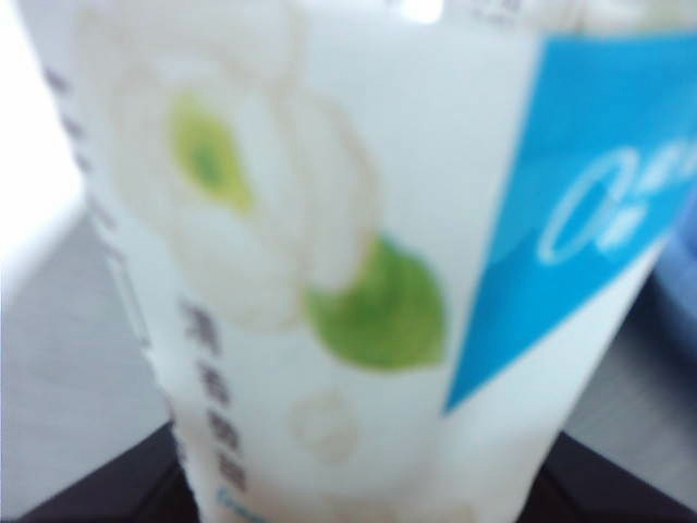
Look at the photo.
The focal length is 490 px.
Question: Estimate the camera's range to the blurred label at (359,263).
Answer: The camera is 66 millimetres from the blurred label at (359,263).

Question: How much distance separates the camera from the spot at (586,61)?
Answer: I'd say 61 millimetres.

Question: Depth of the spot at (493,87) from the viewer?
Answer: Maybe 62 millimetres.

Question: What is the direct line distance between the spot at (486,312) and the blurred label at (359,263)?
Answer: It comes to 18 millimetres.

